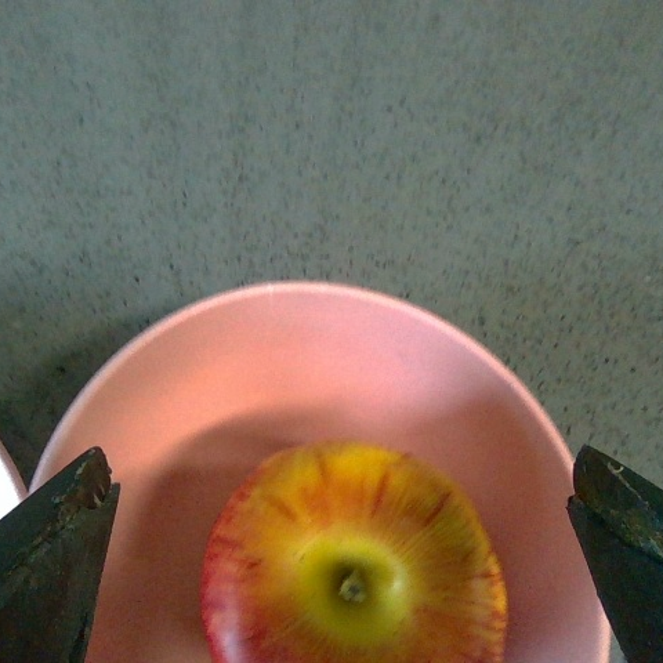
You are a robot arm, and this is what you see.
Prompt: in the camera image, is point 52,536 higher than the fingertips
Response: no

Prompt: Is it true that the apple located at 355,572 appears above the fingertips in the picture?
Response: no

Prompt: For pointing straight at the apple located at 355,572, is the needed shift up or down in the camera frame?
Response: down

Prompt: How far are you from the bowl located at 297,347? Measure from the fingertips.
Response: ~0.063 meters

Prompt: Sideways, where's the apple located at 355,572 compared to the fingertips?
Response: right 0.006 meters

